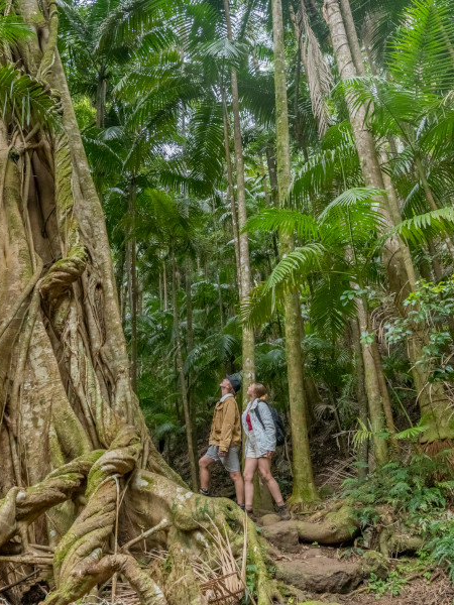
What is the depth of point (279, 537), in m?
3.93
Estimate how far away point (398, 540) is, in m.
3.68
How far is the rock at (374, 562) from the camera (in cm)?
343.6
